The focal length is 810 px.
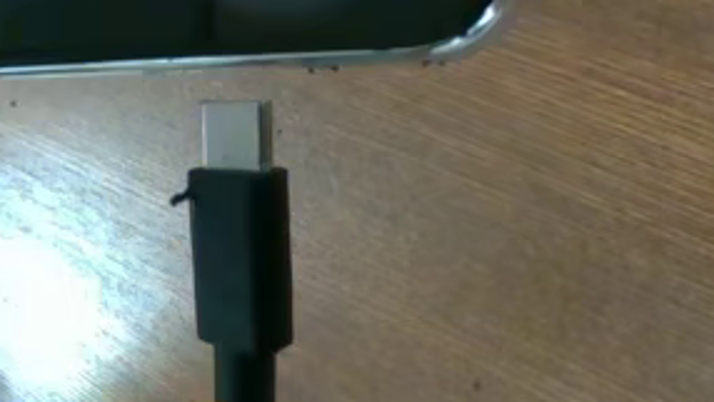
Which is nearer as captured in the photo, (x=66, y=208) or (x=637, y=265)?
(x=637, y=265)

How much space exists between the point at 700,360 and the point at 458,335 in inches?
2.98

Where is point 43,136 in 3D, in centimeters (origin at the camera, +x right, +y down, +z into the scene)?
(-14.7, -3.0, 36.4)

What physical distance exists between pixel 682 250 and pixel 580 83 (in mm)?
62

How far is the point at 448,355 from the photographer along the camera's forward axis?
0.294 metres

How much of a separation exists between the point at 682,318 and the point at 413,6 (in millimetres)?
224

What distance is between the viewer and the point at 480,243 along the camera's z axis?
11.39 inches

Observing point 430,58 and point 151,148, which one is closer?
point 430,58

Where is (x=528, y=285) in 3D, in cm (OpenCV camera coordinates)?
(5.7, 2.9, 28.3)

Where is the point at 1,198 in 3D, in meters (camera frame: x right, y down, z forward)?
(-0.173, -0.001, 0.375)

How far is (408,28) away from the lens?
7.0cm

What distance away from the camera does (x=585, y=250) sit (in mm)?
276

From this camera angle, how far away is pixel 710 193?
262mm

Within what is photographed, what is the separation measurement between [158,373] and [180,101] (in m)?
0.117

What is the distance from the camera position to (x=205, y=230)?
0.286 ft

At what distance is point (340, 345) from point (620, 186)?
0.115 metres

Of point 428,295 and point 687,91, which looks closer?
point 687,91

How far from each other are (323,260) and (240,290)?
0.738 feet

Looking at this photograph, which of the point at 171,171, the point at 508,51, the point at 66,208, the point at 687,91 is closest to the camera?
the point at 687,91

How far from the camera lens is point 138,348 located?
346 mm

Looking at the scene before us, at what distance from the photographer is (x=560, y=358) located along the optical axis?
11.02 inches

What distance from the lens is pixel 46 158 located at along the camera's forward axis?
364 millimetres

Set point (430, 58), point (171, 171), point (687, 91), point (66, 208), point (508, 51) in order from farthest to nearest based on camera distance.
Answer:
point (66, 208)
point (171, 171)
point (508, 51)
point (687, 91)
point (430, 58)
